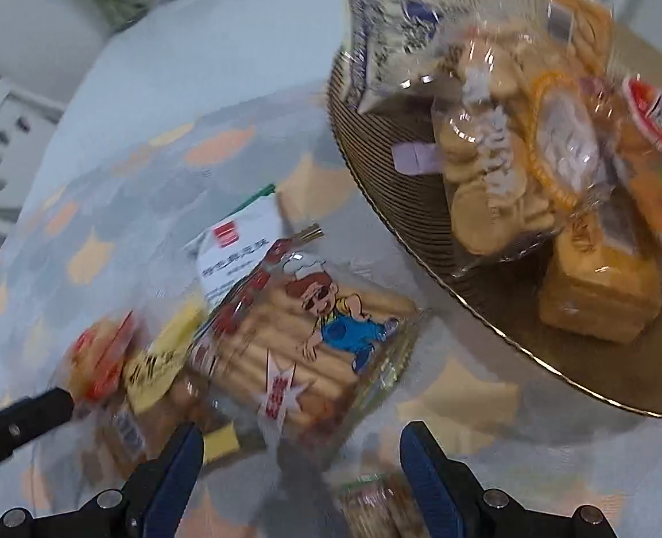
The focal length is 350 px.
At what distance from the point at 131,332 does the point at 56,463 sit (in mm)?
138

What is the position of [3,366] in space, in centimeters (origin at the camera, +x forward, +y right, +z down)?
(23.5, -33.1, 8.0)

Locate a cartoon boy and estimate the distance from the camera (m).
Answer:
[348,329], 0.139 m

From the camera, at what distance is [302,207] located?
0.201 meters

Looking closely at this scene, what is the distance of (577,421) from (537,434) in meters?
0.022

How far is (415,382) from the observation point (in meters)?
0.151

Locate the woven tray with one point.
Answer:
(385,182)

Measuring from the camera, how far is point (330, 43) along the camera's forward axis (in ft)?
0.956

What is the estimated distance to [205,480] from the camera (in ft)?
0.502

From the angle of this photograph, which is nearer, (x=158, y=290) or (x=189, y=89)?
(x=158, y=290)

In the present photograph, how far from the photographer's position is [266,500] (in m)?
0.143

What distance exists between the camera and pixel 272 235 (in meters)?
0.183

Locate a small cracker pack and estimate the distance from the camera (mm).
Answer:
(382, 527), 114 mm

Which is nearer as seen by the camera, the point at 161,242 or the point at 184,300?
the point at 184,300

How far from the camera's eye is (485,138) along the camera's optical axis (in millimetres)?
102

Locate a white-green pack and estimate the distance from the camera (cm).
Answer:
(236, 251), 18.1 cm

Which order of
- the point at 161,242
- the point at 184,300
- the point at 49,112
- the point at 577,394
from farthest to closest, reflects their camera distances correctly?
the point at 49,112 → the point at 161,242 → the point at 184,300 → the point at 577,394

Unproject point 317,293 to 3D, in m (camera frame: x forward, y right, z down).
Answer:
(0.142, -0.005, 0.010)

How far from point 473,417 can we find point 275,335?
0.094 m

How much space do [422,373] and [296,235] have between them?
0.098 metres

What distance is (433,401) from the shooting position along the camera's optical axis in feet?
0.477

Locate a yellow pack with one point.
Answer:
(161,366)
